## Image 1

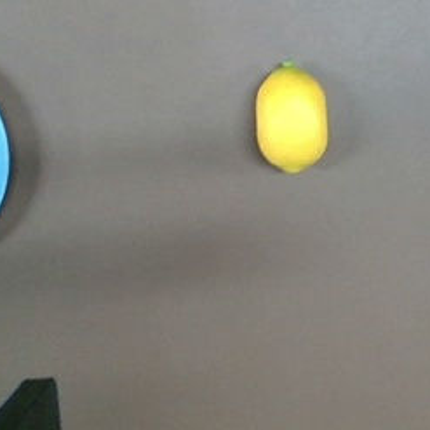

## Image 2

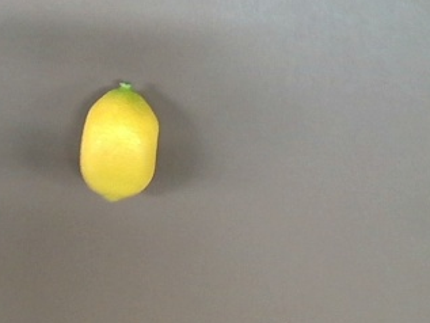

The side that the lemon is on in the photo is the left.
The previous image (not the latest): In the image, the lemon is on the right.
